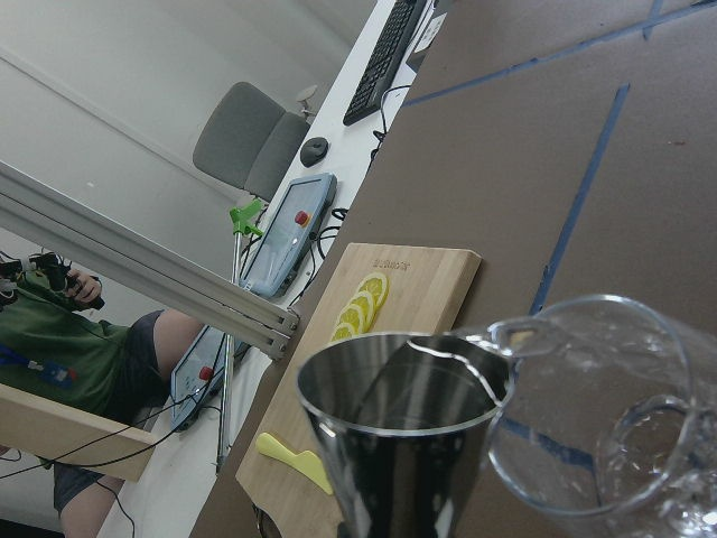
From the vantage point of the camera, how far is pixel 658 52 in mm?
454

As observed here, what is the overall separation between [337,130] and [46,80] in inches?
64.21

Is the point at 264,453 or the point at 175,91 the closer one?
the point at 264,453

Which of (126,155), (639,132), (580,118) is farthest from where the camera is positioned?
(126,155)

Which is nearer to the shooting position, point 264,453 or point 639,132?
point 639,132

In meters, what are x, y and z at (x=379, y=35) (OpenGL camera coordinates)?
(0.056, 0.653, -1.437)

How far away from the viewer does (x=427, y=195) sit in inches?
25.01

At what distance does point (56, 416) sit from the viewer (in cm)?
114.0

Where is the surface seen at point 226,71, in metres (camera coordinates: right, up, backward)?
(-0.667, 1.014, -2.632)

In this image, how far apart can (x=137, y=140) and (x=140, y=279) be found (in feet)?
6.741

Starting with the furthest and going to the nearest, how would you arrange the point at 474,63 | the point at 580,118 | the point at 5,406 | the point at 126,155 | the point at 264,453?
the point at 126,155 → the point at 5,406 → the point at 474,63 → the point at 264,453 → the point at 580,118

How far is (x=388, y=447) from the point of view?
163mm

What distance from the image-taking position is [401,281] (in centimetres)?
56.0

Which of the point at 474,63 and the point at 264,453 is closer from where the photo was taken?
the point at 264,453

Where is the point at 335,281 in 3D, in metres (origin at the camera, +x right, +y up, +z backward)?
(-0.030, -0.013, -0.675)

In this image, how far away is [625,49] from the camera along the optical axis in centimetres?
48.7

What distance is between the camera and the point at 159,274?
0.628m

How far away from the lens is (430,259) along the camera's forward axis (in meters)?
0.540

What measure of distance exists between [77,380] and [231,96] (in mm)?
1348

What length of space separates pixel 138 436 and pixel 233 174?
4.227ft

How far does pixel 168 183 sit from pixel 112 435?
61.95 inches

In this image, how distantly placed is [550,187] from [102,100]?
7.836 ft

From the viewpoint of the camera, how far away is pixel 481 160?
584 mm
